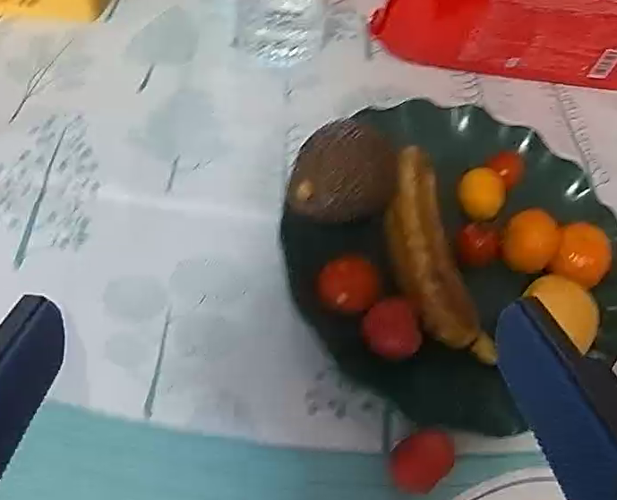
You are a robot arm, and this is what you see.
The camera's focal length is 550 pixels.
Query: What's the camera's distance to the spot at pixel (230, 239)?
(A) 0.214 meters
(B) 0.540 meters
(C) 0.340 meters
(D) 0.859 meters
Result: C
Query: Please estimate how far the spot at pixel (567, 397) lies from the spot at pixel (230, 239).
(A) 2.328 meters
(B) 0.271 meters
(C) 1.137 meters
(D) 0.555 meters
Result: B
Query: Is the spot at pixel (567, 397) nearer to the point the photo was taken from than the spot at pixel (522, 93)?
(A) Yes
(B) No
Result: A
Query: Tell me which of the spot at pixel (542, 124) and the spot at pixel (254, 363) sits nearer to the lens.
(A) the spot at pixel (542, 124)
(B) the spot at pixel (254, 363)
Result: B
